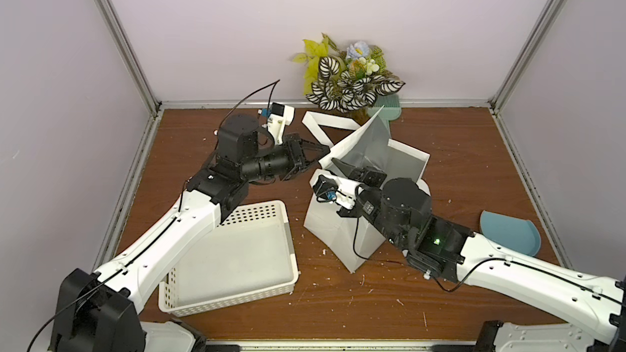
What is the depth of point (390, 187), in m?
0.543
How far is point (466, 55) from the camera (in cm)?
110.6
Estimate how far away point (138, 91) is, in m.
1.179
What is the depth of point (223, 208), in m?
0.571
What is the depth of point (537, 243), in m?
0.905
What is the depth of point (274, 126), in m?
0.708
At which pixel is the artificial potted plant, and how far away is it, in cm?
(350, 80), 94.7 cm
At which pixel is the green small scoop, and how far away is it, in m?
(390, 110), 1.212 m
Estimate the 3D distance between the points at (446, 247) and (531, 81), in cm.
82.2
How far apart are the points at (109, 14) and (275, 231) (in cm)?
73.2
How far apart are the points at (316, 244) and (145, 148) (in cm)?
65.2
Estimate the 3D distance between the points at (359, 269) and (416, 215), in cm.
40.2
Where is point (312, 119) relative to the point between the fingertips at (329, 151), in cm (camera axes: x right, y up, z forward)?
-3.3, 6.6, 3.6
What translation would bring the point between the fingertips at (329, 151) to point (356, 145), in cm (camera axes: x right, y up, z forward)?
6.3, 1.2, 5.9
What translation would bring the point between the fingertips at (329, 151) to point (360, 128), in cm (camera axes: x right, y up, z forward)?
6.9, 4.7, 4.6
